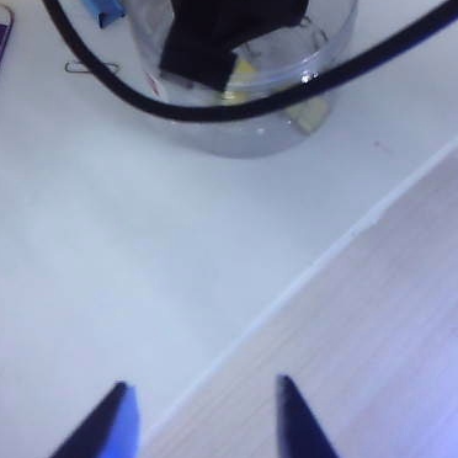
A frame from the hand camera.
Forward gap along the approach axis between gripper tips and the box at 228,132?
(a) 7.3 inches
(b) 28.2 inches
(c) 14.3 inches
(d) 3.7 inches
a
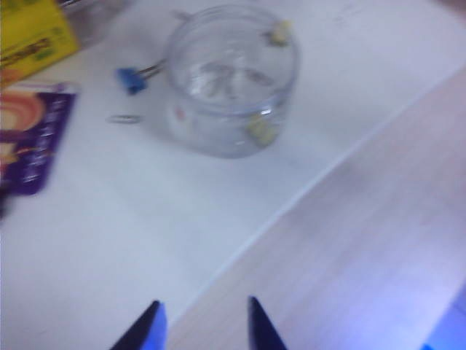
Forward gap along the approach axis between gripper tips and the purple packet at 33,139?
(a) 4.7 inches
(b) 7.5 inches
b
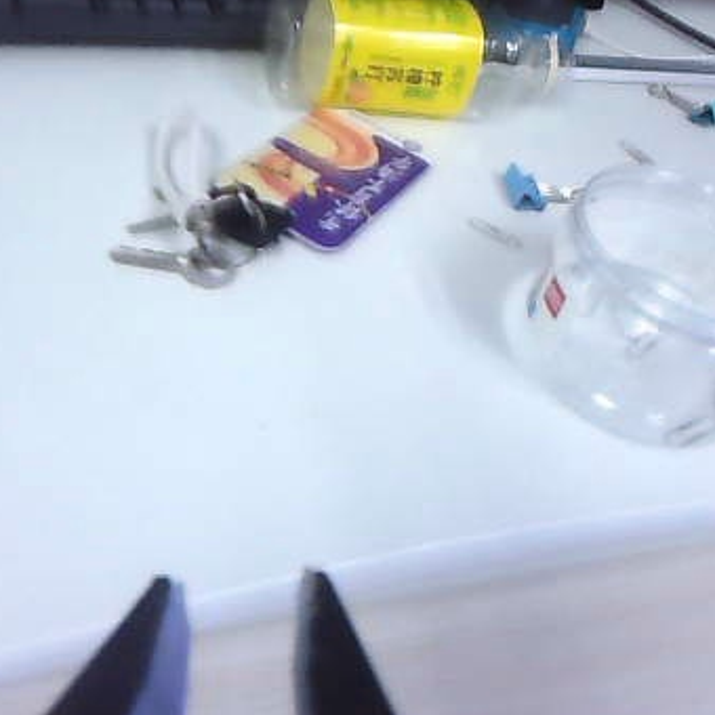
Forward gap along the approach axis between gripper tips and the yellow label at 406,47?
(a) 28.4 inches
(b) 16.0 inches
b
